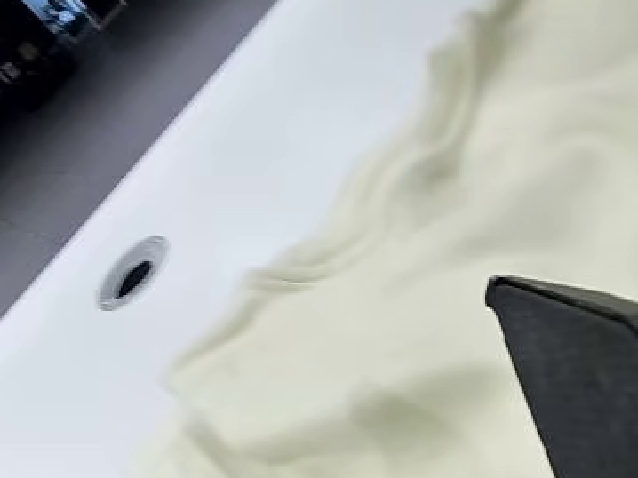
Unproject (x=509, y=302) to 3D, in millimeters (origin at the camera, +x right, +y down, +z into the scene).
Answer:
(32, 11, 93)

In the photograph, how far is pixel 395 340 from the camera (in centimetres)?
21.0

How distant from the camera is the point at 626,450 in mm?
66

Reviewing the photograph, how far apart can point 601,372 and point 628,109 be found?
0.190 meters

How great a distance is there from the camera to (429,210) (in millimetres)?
256

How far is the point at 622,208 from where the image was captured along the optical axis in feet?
0.638

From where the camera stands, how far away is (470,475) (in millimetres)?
156

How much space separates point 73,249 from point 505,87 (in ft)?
1.481

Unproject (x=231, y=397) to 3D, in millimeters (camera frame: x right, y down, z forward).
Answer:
(-41, 74, 243)

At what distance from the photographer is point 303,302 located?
0.862 feet

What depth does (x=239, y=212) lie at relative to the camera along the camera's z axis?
1.249ft

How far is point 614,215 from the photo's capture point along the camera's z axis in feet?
0.636

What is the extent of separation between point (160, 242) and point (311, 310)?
22.2cm

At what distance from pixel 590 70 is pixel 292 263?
0.163 m

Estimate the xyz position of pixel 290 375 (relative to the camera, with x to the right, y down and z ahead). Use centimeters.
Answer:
(-1.2, 6.0, 23.1)

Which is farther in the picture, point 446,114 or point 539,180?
point 446,114

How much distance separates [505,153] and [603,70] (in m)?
0.053

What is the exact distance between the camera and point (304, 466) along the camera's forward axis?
7.52 inches

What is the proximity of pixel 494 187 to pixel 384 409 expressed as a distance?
10.9cm
